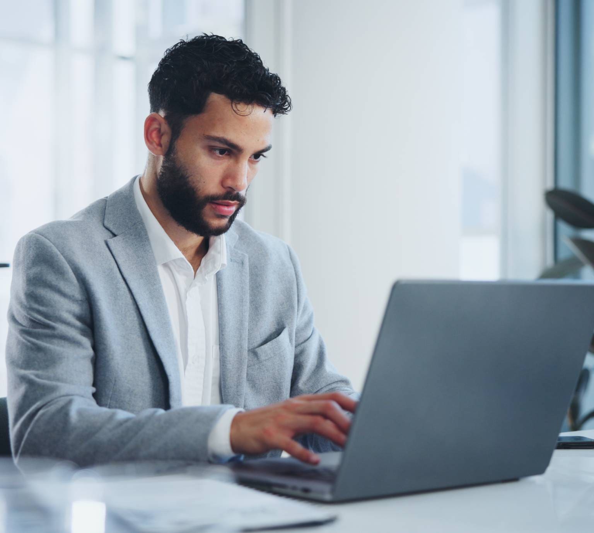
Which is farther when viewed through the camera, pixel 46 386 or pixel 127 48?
pixel 127 48

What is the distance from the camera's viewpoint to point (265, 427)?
0.93m

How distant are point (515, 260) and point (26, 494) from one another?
3696mm

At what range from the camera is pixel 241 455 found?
3.55 ft

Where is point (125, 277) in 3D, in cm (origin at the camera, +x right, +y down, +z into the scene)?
(-32, 2, 136)

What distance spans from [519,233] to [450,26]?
1306 millimetres

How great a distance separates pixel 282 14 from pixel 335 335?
1351mm

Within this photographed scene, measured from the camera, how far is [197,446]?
95 centimetres

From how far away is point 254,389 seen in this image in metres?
1.51

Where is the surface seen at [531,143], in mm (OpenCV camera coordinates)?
(1309, -688, 4039)

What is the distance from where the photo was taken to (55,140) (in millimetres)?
2693

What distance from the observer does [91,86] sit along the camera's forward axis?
276cm

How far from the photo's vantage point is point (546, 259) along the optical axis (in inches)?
159

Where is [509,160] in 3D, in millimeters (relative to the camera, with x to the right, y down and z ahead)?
(1197, -597, 4078)

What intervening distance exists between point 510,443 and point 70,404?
63 centimetres

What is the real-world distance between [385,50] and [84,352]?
2334 millimetres

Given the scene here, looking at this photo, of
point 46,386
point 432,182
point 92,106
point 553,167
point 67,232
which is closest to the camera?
point 46,386

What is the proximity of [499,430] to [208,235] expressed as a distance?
2.74 feet

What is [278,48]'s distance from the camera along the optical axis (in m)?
2.98

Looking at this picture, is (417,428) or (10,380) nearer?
(417,428)

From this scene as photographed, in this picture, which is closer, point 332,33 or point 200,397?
point 200,397

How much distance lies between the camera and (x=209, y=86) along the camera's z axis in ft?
4.93

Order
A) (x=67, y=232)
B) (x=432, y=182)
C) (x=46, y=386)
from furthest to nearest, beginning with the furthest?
(x=432, y=182), (x=67, y=232), (x=46, y=386)
